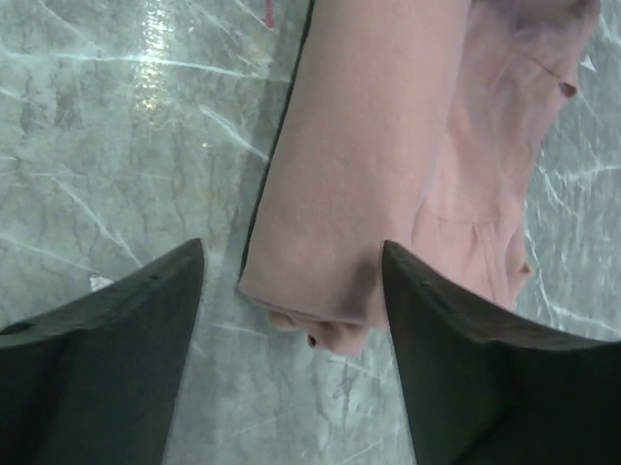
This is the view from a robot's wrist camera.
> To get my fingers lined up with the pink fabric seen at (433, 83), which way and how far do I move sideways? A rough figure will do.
That's 6 cm to the right.
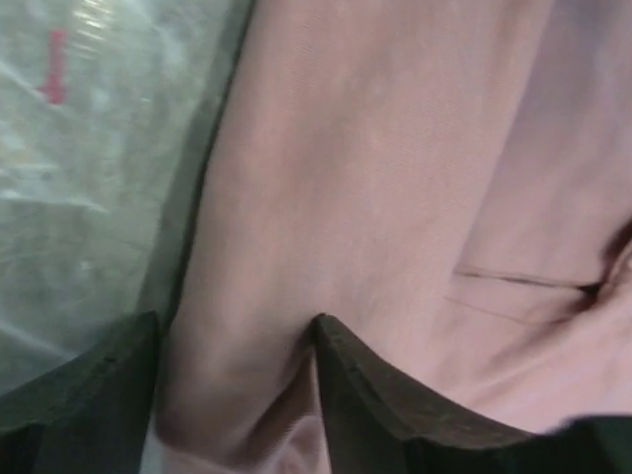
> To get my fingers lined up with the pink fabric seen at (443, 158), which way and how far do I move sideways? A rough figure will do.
That's 6 cm to the right.
